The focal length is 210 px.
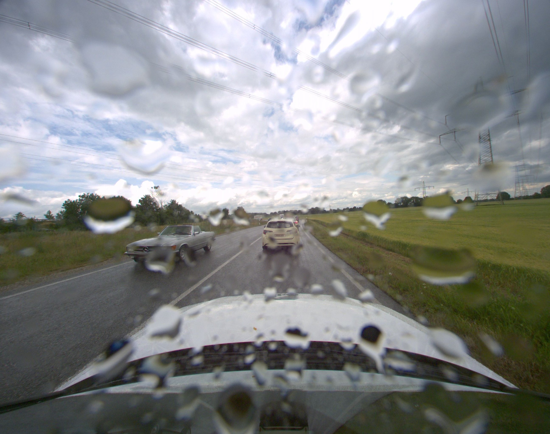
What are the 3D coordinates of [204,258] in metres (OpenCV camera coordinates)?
(-2.86, 1.64, 7.95)

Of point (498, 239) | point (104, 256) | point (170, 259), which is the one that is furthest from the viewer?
point (498, 239)

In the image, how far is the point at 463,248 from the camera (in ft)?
30.7

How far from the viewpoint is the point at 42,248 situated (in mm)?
10910

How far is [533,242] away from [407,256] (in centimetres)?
603

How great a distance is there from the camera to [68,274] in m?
5.96

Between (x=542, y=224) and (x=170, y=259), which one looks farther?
(x=542, y=224)

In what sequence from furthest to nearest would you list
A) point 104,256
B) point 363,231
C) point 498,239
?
point 363,231 → point 498,239 → point 104,256

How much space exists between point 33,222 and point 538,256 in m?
67.2

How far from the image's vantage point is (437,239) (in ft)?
40.2

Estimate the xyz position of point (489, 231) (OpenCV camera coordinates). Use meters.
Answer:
(15.25, 1.12, 14.88)

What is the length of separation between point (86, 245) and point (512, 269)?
1877 cm

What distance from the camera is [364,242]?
15.5 m

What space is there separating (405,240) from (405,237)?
1.65m

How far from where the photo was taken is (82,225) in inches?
2294

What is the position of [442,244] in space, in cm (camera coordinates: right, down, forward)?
(864, 147, 1087)

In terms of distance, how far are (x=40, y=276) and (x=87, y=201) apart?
7807 centimetres

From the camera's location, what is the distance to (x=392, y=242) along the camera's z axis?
12113 millimetres

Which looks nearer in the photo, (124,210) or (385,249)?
(385,249)

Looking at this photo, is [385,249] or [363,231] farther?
[363,231]

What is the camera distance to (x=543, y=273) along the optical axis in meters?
5.12

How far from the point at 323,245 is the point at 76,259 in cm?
1091

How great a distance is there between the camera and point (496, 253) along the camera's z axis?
26.6 ft
